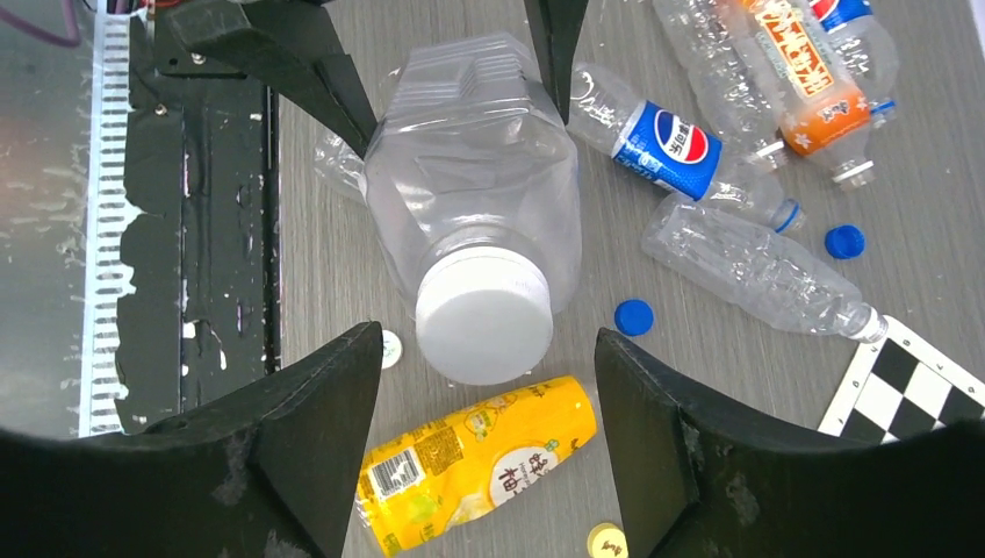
Query: How far do the fingertips need to slide left or right to match up with the Pepsi bottle at (667, 134)? Answer in cm. Digits only. Use signs: + is right.
Result: +13.9
Query: What's the distance to the plain white cap from the camera position? Answer in cm. Digits only.
Result: 14.4
Query: Which side would I find the orange-labelled bottle at (802, 70) on relative to my fingers, left or right?
Result: right
Query: Measured only along the gripper's pointing direction, how far away from the fingertips is the Pepsi bottle at (667, 134)? Answer in cm. Digits only.
Result: 26.1
Query: remaining gripper advance to the yellow bottle at (476, 459)? Answer in cm. Digits only.
Result: 3.8
Query: How far must the arm move sideways so the gripper is aligned with the yellow bottle at (476, 459)? Answer in cm. Digits only. Use signs: + is right.
Result: -0.9
